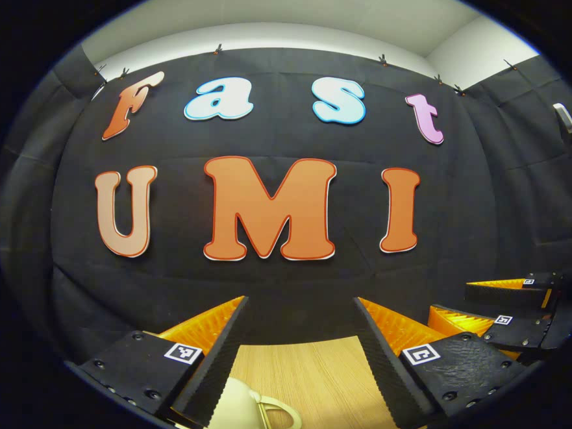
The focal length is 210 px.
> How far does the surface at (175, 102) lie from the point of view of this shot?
~49.8 centimeters
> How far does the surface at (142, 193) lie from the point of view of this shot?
~49.1 centimeters
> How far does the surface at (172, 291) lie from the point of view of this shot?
~51.2 centimeters
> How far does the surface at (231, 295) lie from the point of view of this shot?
~51.7 centimeters
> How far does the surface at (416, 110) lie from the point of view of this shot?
~55.1 centimeters
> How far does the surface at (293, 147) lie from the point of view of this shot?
~51.9 centimeters
